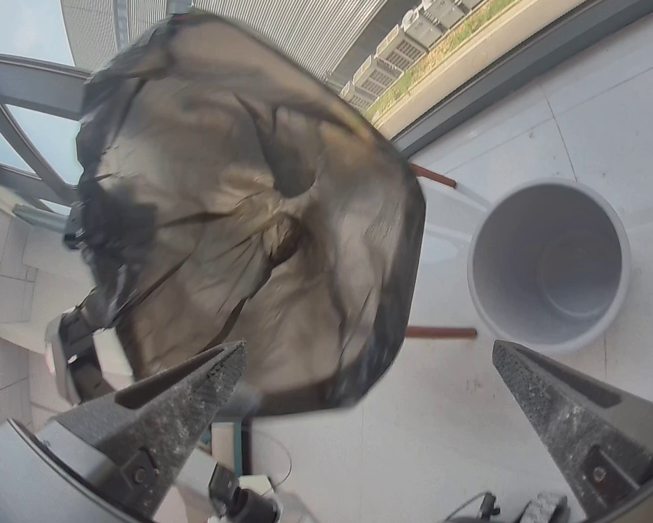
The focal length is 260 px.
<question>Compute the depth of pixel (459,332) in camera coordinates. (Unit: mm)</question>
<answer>about 550 mm</answer>
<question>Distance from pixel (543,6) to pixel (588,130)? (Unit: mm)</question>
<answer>about 331 mm</answer>
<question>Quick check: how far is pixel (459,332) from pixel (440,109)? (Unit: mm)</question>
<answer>about 670 mm</answer>
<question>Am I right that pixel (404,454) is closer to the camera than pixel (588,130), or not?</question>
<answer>no</answer>
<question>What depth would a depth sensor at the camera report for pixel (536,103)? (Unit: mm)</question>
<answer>about 430 mm</answer>
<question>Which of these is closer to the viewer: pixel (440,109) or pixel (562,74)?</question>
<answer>pixel (562,74)</answer>
